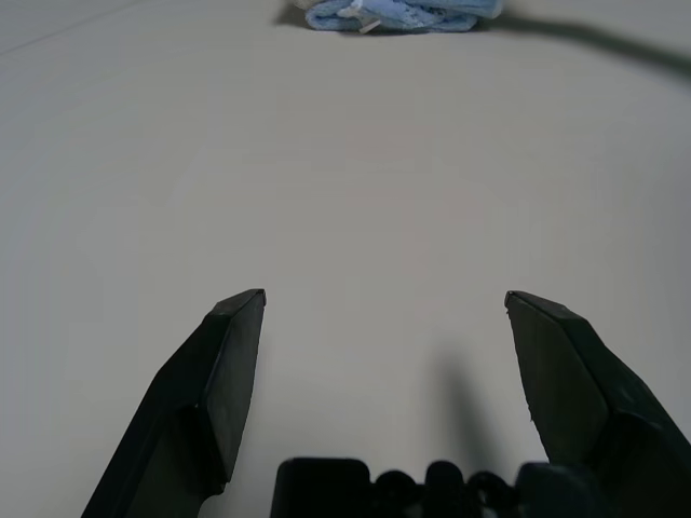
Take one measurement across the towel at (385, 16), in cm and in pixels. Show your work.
True span ≈ 19.3 cm
Opposite edges: (306, 16), (497, 16)
Span in pixels = 497 − 306 = 191 px
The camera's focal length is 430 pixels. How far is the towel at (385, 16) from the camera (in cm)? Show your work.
Distance from the camera = focal length × true span / span in pixels = 430 × 19.3 / 191 = 43.5 cm
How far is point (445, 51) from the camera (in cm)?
39.9
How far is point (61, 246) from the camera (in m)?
0.205
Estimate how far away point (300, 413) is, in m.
0.147
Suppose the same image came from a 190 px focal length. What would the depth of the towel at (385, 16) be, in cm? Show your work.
Distance from the camera = focal length × true span / span in pixels = 190 × 19.3 / 191 = 19.2 cm
